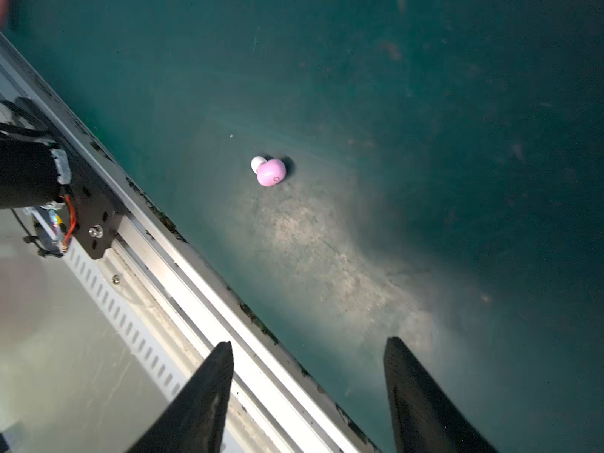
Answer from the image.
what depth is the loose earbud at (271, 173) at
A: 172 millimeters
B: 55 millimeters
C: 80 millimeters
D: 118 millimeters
A: 172 millimeters

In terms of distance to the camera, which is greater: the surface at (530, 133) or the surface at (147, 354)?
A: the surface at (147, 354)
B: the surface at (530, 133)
A: the surface at (147, 354)

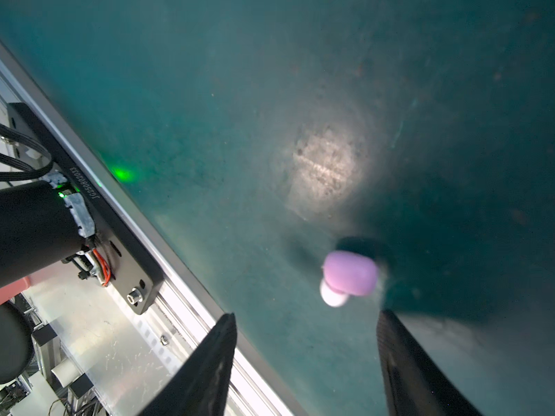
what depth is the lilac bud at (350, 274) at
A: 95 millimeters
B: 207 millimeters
A: 95 millimeters

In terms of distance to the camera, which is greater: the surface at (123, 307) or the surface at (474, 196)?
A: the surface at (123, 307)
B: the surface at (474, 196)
A: the surface at (123, 307)

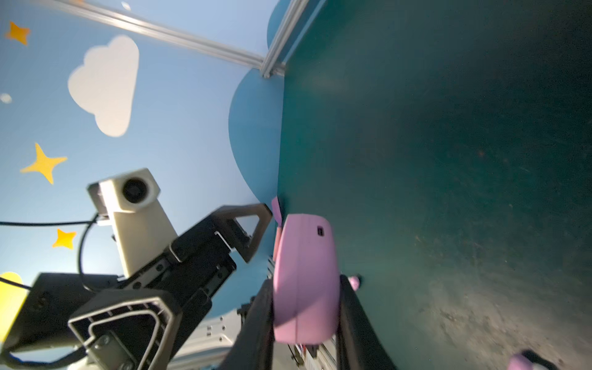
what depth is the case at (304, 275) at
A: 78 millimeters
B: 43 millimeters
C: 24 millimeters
A: 78 millimeters

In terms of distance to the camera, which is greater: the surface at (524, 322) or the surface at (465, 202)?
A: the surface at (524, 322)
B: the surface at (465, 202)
B: the surface at (465, 202)

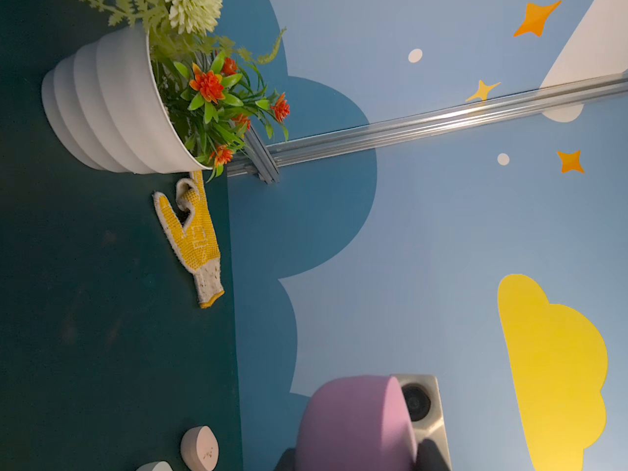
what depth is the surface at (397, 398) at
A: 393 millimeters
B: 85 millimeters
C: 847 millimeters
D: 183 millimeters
B: 85 millimeters

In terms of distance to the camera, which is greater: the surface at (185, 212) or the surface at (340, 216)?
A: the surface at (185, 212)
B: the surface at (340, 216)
B: the surface at (340, 216)

